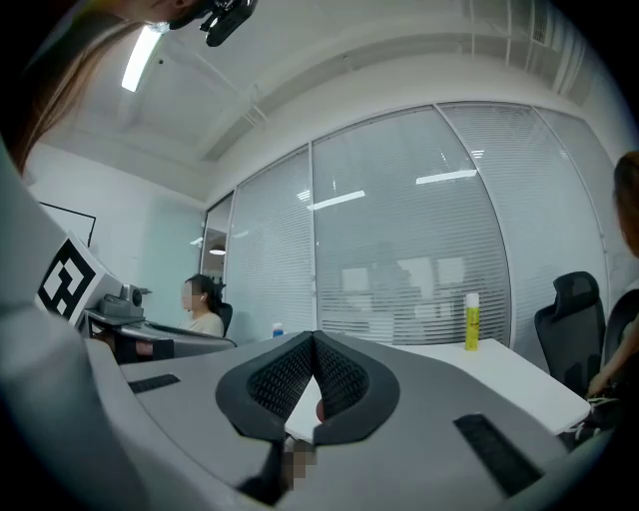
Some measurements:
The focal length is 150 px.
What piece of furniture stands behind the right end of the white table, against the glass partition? A black office chair
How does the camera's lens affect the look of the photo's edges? The wide fisheye-style lens bends straight lines and leaves the corners dark.
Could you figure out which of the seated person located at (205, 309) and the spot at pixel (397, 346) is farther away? seated person located at (205, 309)
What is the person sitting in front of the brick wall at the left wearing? The wall at the left isn't brick but plain white, and the person there wears a light-coloured top.
